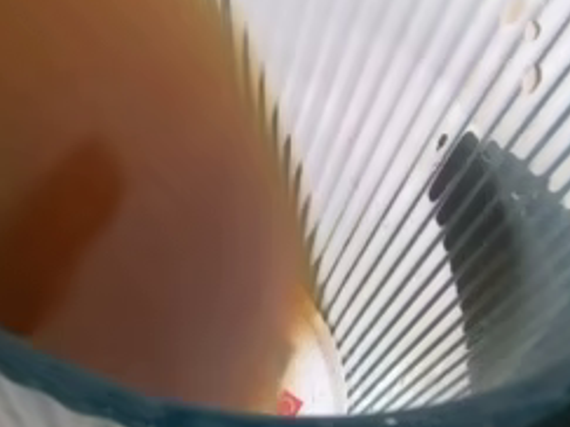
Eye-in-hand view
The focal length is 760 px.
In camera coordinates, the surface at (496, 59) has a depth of 12 cm.
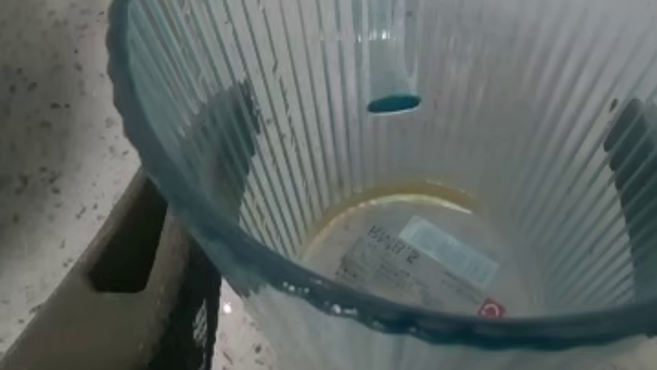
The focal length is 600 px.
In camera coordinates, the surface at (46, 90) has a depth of 23 cm.
